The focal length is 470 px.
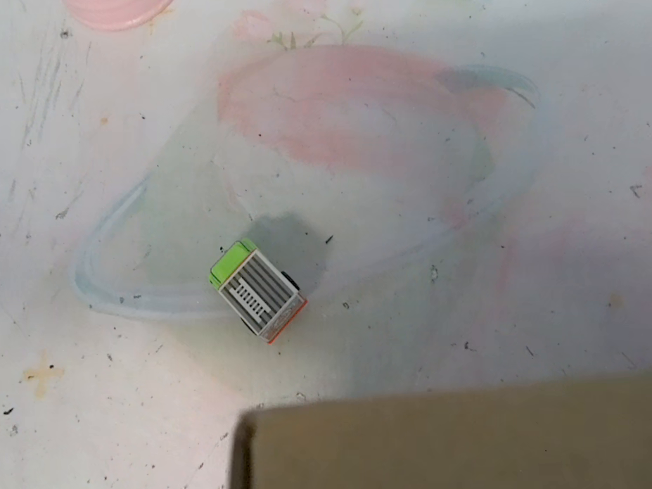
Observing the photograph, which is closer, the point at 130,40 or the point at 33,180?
the point at 33,180

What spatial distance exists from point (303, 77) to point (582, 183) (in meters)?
0.163

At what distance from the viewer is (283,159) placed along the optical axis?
0.273 meters

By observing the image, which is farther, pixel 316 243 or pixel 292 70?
pixel 292 70

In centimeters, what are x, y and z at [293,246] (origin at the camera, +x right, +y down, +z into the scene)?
(-1.9, 0.2, 25.9)

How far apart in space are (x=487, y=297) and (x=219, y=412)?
146mm

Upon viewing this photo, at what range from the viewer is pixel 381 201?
0.859ft

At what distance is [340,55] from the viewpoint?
0.944ft

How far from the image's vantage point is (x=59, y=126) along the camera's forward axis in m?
0.292

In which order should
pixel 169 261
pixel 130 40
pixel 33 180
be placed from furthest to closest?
pixel 130 40 → pixel 33 180 → pixel 169 261

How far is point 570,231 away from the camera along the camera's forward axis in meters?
0.250

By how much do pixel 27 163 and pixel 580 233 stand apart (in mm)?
322

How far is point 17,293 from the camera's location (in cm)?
26.5

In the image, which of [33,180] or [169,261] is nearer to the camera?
[169,261]

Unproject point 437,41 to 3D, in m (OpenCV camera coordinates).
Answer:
(0.065, -0.111, 0.285)

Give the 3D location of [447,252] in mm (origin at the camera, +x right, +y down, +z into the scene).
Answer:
(62, 5, 251)

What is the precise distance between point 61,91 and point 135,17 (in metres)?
0.066

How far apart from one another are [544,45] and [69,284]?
30.0 centimetres

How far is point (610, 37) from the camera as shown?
0.906 ft

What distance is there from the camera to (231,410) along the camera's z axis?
0.239 metres

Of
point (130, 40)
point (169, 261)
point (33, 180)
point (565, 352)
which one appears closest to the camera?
point (565, 352)

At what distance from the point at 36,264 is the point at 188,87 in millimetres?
134

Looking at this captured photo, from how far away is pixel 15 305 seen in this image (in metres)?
0.264
